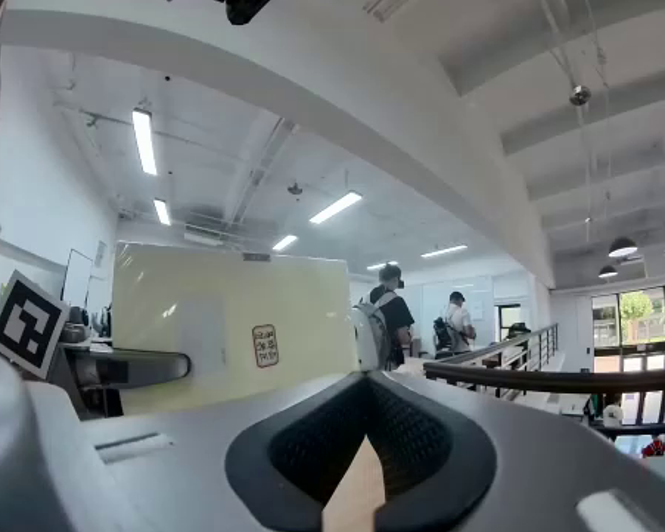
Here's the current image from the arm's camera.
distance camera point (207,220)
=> From the lens, point (207,220) is about 206.8 inches away.
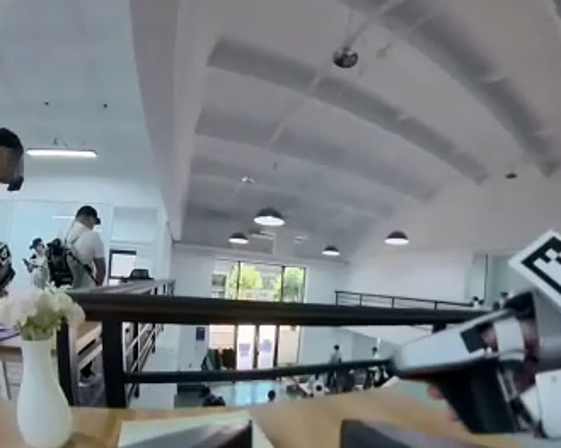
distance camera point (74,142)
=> From the lens, point (74,142) is about 176.4 inches away.
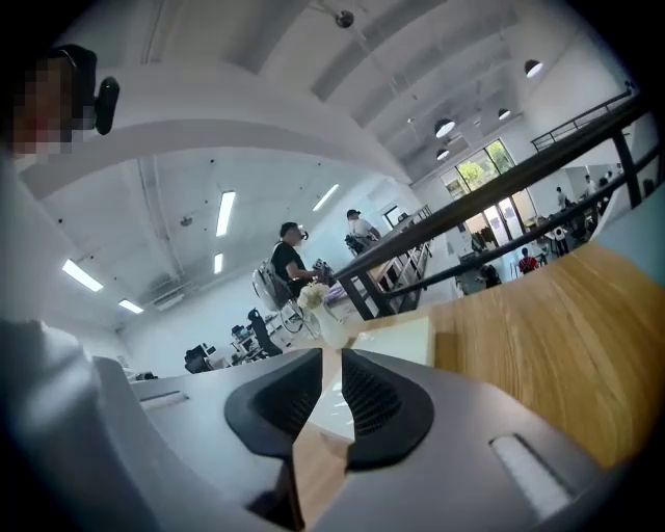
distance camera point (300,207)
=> From the lens, point (300,207) is about 229.3 inches away.
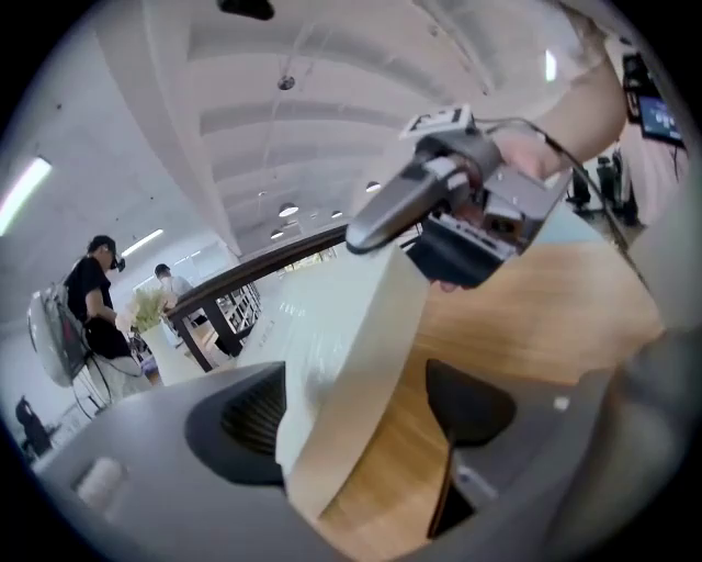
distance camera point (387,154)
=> From the lens, point (387,154) is about 204.7 inches away.
